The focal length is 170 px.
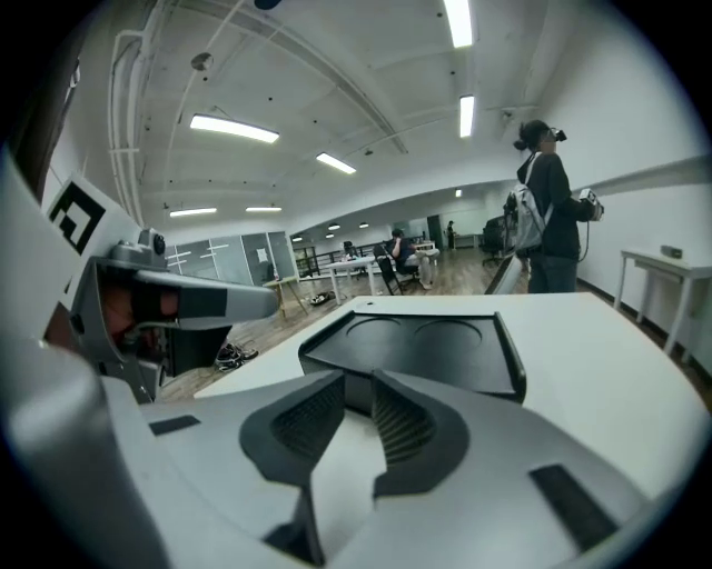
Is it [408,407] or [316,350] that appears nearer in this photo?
[408,407]

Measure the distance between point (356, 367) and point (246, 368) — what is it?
0.932 feet

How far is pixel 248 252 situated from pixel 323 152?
394.4cm

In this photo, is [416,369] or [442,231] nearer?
[416,369]

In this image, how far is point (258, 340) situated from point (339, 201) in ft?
14.00

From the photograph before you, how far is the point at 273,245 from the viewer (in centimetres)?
542.1

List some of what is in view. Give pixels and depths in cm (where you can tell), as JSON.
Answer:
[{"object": "tray", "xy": [418, 343], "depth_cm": 18.3}, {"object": "backpack", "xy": [524, 219]}]

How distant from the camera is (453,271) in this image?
3.57 m

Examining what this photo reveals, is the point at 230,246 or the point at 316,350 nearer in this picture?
the point at 316,350

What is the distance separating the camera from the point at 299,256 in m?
5.70

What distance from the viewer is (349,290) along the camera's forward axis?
367.3 cm

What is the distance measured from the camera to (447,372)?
5.13 inches

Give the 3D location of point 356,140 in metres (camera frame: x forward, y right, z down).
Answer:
(3.032, -0.039, -3.304)

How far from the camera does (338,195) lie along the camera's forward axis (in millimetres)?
4571

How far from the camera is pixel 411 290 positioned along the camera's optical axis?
9.510 ft

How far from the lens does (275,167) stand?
332.8 centimetres

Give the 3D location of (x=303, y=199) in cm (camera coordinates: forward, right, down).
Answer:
(506.7, -183.9, -296.9)

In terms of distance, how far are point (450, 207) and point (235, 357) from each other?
234.31 inches
